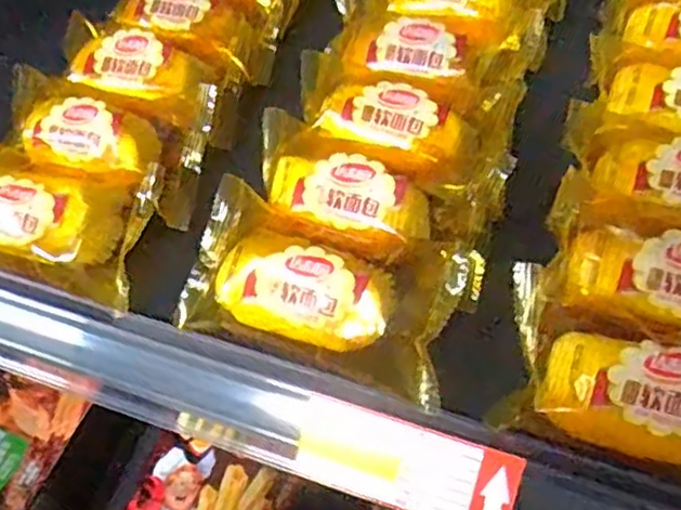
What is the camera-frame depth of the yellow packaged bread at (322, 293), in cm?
32.4
